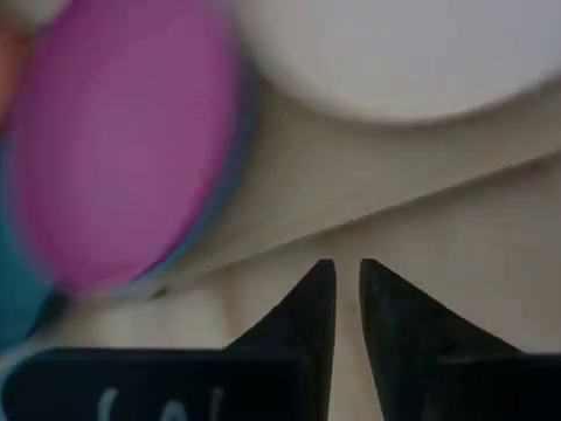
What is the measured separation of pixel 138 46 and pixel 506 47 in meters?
0.22

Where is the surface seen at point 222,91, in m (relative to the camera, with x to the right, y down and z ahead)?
(-0.029, -0.061, 0.199)

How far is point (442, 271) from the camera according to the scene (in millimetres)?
206

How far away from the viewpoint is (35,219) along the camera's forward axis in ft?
0.86

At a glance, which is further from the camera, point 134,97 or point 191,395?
point 134,97

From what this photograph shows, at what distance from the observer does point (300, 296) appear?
0.259ft

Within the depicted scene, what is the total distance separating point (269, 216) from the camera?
8.54 inches

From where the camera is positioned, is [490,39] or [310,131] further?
[310,131]

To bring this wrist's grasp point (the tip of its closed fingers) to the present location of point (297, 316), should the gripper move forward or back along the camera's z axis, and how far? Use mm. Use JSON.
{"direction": "back", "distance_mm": 38}

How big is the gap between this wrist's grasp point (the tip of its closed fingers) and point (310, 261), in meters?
0.14

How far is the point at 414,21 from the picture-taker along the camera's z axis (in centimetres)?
18.7

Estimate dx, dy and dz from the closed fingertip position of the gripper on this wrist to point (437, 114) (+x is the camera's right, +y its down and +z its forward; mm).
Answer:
(55, -67, 68)

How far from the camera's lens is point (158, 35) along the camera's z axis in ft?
0.80

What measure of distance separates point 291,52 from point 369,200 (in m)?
0.10

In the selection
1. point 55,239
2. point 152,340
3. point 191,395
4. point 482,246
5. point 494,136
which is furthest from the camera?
point 152,340

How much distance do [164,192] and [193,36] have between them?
9.0cm

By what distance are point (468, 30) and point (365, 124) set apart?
0.215 feet

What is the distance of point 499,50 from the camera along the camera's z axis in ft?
0.54

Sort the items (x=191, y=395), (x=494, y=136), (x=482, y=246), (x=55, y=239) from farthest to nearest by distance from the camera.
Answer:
(x=55, y=239), (x=482, y=246), (x=494, y=136), (x=191, y=395)

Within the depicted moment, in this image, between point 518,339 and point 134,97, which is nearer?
point 518,339

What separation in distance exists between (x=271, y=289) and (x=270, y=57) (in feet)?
0.48

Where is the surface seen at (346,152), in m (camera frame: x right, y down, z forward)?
(0.035, -0.030, 0.198)

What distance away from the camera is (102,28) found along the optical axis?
0.27m

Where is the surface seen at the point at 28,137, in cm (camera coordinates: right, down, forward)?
(-17.6, -5.1, 28.3)

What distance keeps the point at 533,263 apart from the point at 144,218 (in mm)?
216

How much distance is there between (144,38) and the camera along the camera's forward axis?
251 millimetres

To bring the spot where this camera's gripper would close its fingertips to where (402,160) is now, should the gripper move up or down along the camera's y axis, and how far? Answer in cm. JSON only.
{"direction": "up", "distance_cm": 4.5}
